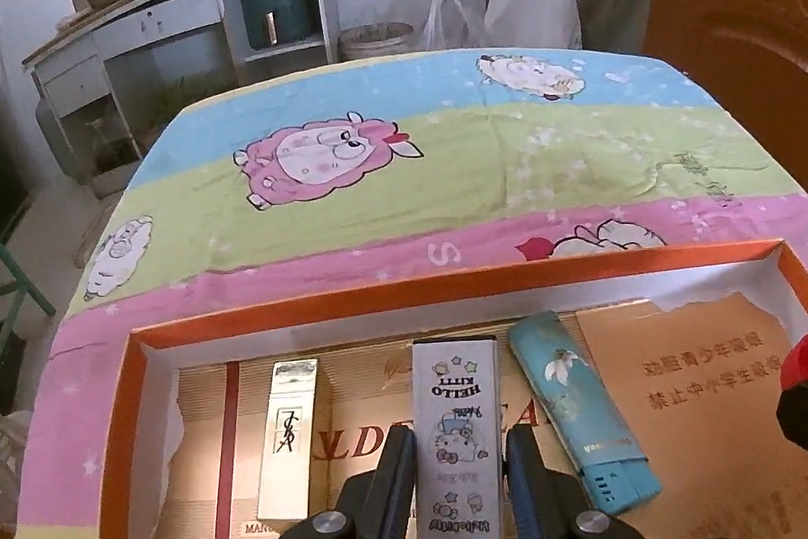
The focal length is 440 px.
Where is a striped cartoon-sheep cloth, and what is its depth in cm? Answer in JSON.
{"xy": [467, 161], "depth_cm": 25.6}
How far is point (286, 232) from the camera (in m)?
0.22
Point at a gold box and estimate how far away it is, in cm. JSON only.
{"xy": [289, 440], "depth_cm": 13.4}
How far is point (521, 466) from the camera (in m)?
0.10
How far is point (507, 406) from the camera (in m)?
0.16
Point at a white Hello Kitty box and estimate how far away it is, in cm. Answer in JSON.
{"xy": [460, 472], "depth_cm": 11.6}
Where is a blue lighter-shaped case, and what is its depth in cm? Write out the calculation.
Pixel: (582, 408)
Edges: (553, 427), (610, 397)
Size in pixels = √((610 − 553)² + (427 − 397)²) = 64 px
True size ≈ 2.2 cm
Depth = focal length × true size / size in pixels = 440 × 2.2 / 64 = 15.1 cm
